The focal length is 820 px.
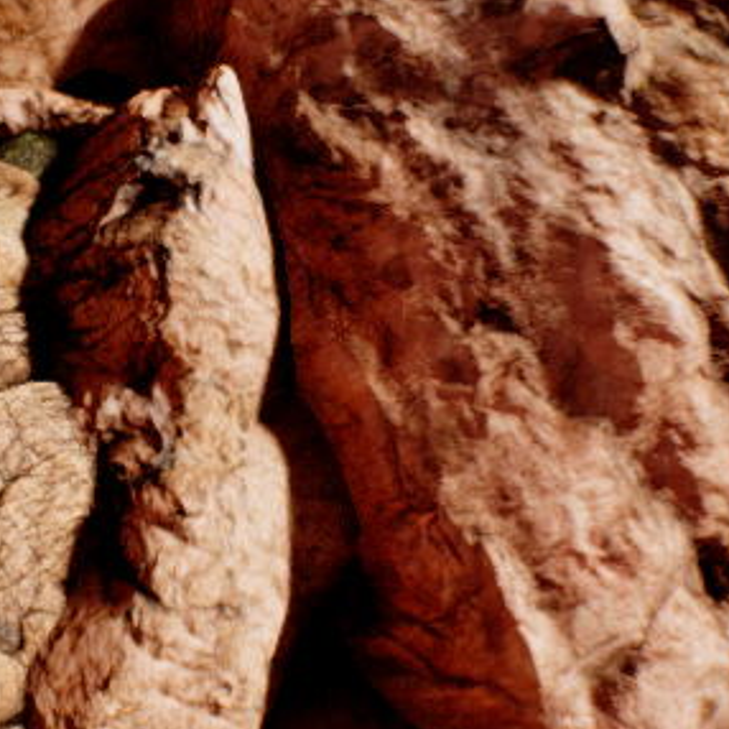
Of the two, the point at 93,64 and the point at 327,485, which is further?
the point at 93,64

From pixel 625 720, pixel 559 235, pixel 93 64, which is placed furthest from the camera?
pixel 93 64

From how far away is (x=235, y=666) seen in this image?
5.61 meters

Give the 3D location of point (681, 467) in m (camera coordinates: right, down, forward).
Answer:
(1.96, 0.64, 5.91)

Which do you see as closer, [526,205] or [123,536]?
[123,536]

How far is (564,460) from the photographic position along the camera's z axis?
5.81 metres

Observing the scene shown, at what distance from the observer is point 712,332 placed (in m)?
6.04

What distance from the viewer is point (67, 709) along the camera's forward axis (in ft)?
17.0

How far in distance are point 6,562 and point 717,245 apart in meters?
5.44

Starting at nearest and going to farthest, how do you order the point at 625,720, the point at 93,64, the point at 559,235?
the point at 625,720, the point at 559,235, the point at 93,64

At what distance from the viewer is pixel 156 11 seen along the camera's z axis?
7388mm

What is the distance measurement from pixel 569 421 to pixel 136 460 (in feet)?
9.93

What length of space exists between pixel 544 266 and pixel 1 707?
4.75 m

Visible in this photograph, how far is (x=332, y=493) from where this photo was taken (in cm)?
623

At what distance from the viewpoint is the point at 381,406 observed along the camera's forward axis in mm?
6028

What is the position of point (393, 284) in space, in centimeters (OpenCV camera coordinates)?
(16, -61, 622)

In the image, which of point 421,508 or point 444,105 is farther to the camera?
point 444,105

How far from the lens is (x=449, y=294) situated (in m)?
6.12

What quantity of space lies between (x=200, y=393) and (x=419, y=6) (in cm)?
353

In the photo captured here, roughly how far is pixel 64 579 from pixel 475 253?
149 inches

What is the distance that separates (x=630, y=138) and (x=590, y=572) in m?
3.08

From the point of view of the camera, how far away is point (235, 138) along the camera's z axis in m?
6.44

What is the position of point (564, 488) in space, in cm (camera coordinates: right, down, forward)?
(122, 79, 578)
